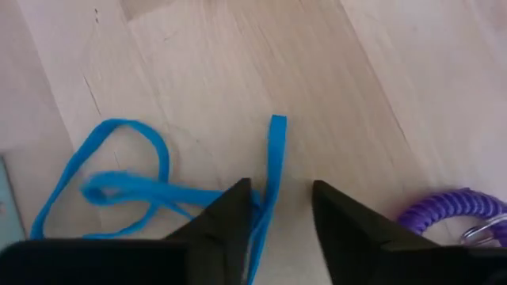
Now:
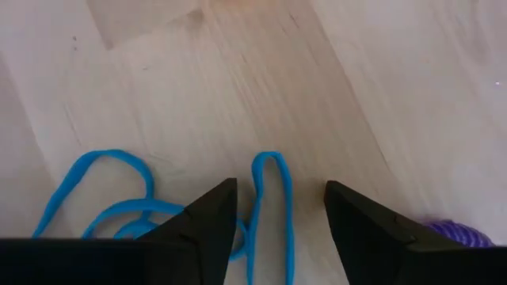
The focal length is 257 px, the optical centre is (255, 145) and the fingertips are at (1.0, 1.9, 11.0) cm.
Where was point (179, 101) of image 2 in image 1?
[196, 72]
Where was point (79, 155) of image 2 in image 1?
[98, 123]
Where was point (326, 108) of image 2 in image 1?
[342, 76]
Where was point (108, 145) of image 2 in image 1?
[127, 113]
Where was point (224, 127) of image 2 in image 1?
[240, 95]
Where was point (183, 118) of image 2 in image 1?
[200, 88]
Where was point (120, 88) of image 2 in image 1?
[139, 58]
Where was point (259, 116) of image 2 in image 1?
[274, 84]
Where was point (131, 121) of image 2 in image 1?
[148, 91]
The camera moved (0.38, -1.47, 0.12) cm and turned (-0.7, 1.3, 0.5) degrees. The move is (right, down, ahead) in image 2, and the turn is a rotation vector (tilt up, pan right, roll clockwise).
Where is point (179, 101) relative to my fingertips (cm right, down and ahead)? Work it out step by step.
In image 1: (196, 72)
Lens distortion: small
Corrected for the turn = (196, 72) rotated by (0.7, -1.3, -0.5) degrees = (189, 69)
Shift in y = 69 − 101 = -32 px
Pixels from centre = 69 − 145 = -76 px
Depth = (focal length × move down − pixels from centre × move ahead) ÷ shift = (257 × (-1.47) − (-76) × 0.12) ÷ (-32) = (-377.79 − (-9.12)) ÷ (-32) = -368.67 ÷ (-32) = 11.5 cm
Right of the camera = (x − centre x) × depth ÷ focal length = (179 − 255) × 11.5 ÷ 257 = -3.4 cm
Down from the camera = (y − centre y) × depth ÷ focal length = (101 − 145) × 11.5 ÷ 257 = -2.0 cm
Offset = (right, down, depth) − fingertips = (-3.4, -2.0, 11.5) − (1.0, 1.9, 11.0) = (-4.4, -3.9, 0.5) cm
Would the fingertips close on that exact spot? no
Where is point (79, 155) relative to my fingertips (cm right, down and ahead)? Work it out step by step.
In image 1: (98, 123)
Lens distortion: small
Corrected for the turn = (98, 123) rotated by (0.7, -1.3, -0.5) degrees = (89, 121)
Shift in y = 121 − 155 = -34 px
Pixels from centre = 121 − 145 = -24 px
Depth = (focal length × move down − pixels from centre × move ahead) ÷ shift = (257 × (-1.47) − (-24) × 0.12) ÷ (-34) = (-377.79 − (-2.88)) ÷ (-34) = -374.91 ÷ (-34) = 11.0 cm
Right of the camera = (x − centre x) × depth ÷ focal length = (79 − 255) × 11.0 ÷ 257 = -7.5 cm
Down from the camera = (y − centre y) × depth ÷ focal length = (155 − 145) × 11.0 ÷ 257 = 0.4 cm
Offset = (right, down, depth) − fingertips = (-7.5, 0.4, 11.0) − (1.0, 1.9, 11.0) = (-8.5, -1.5, 0.0) cm
Would the fingertips close on that exact spot? no
